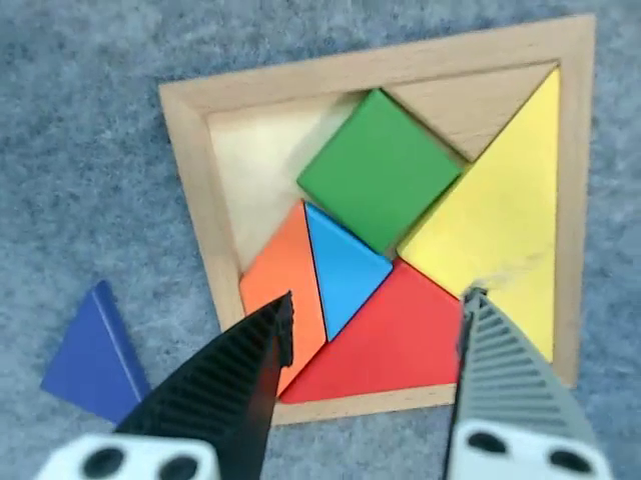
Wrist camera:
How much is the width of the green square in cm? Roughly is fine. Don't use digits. four centimetres
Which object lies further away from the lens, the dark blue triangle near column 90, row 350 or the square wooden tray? the dark blue triangle
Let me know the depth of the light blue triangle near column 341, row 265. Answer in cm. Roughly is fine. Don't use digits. fourteen centimetres
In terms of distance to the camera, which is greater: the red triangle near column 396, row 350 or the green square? the red triangle
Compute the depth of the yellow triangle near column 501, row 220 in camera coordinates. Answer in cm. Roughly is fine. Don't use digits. fourteen centimetres
